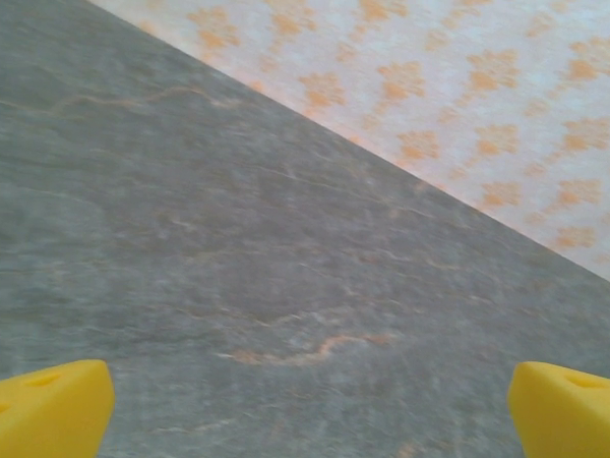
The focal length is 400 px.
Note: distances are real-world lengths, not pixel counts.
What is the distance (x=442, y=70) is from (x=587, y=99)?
157 mm

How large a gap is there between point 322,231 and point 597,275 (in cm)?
49.9

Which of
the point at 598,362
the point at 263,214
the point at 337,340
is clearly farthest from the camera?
the point at 598,362

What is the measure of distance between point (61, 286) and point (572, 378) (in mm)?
314

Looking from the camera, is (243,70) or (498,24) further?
(243,70)

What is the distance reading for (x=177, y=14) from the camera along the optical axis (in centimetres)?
44.9

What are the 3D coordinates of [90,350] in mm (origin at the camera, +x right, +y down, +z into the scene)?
(-151, 86, 279)

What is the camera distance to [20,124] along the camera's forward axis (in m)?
0.34

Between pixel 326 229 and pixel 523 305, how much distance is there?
0.951ft

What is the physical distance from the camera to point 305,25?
0.43m

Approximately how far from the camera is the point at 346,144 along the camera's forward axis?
51.5cm

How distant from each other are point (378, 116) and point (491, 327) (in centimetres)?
28.7

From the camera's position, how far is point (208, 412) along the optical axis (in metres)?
0.29

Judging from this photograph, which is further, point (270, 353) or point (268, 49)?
point (268, 49)

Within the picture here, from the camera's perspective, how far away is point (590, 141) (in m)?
0.47

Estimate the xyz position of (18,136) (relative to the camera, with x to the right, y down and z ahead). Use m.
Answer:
(-0.239, -0.077, 0.331)

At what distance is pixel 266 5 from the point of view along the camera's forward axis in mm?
421

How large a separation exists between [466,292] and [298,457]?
0.28 m

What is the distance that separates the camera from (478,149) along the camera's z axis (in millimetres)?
504

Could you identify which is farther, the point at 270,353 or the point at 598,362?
the point at 598,362

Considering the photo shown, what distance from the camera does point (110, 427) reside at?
26.2 cm

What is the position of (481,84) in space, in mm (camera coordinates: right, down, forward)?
(195, -159, 439)

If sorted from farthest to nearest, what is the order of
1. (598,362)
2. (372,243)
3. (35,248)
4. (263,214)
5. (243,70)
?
(598,362)
(243,70)
(372,243)
(263,214)
(35,248)
